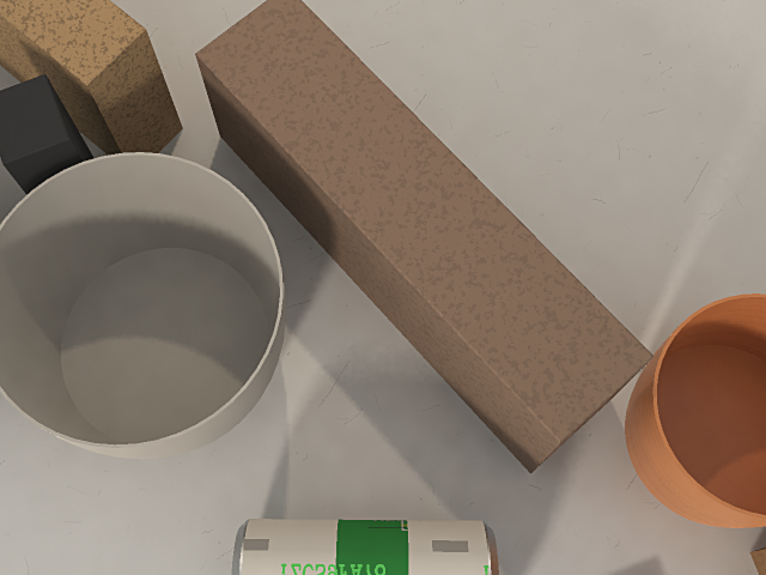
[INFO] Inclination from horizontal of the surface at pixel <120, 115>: 90°
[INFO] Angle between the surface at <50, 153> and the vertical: 1°
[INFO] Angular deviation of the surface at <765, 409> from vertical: 90°
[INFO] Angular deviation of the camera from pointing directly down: 18°
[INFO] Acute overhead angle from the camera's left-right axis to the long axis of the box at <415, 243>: 48°
